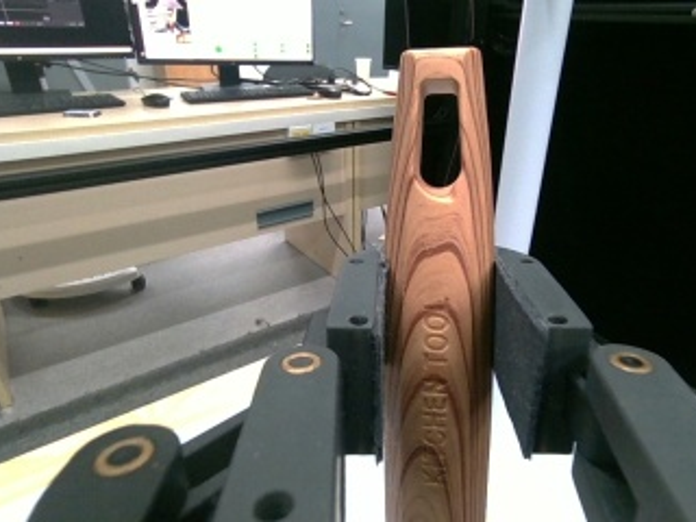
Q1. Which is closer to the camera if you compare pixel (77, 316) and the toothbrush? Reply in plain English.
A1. I don't see a toothbrush.

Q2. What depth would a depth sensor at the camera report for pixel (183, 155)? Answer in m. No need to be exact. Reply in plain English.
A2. The camera sees pixel (183, 155) at a depth of 1.1 m.

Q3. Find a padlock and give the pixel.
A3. I can't tell, because I don't see any padlock.

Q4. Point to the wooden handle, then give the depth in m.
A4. (438, 327), 0.1 m

